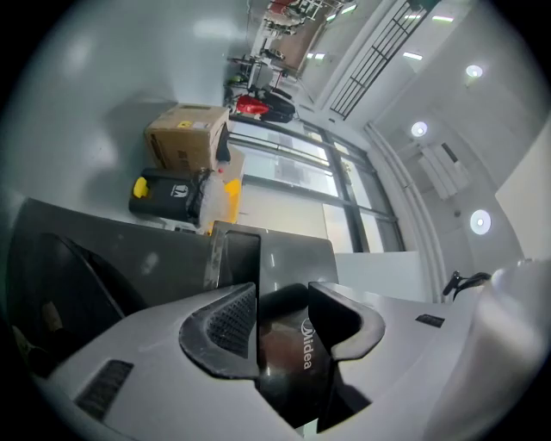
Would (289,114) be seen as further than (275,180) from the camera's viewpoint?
Yes

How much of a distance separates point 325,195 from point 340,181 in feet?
2.201

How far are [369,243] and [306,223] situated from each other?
1372 mm

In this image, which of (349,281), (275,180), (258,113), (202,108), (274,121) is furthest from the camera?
(274,121)

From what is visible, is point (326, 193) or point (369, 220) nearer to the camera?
point (326, 193)

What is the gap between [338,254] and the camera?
129.2cm

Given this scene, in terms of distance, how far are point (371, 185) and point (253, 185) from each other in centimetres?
320.3

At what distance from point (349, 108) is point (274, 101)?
339.1 cm

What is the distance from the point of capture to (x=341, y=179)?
2.358 m

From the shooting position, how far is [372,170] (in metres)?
3.375

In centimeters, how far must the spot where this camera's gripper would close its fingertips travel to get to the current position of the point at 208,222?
75.1

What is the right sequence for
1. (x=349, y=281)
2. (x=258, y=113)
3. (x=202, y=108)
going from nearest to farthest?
(x=202, y=108) → (x=349, y=281) → (x=258, y=113)

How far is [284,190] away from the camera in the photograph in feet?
5.969

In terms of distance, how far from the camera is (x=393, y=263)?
1604mm

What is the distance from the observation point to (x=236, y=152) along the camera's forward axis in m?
1.171

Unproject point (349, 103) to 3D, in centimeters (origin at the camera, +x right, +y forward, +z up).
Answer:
(237.2, 325.9, 385.7)

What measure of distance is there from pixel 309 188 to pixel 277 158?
2.355ft

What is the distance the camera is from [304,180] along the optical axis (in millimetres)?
2031

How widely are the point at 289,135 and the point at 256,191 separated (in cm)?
170.6

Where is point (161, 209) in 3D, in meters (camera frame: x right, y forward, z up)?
(-0.681, 0.607, 0.045)

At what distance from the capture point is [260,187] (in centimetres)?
172.1

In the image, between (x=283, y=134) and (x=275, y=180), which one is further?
(x=283, y=134)

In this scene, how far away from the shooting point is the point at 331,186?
225.7 cm

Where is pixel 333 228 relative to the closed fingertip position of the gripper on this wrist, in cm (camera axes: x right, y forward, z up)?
(81.5, 177.0, -11.5)

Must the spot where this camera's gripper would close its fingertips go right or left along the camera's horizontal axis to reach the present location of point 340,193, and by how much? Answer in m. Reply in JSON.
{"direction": "right", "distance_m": 1.112}

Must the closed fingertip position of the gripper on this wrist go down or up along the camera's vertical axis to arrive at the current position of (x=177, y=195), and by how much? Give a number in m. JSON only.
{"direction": "up", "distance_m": 0.183}

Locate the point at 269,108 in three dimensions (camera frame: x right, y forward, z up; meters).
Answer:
(-0.169, 2.025, 2.031)
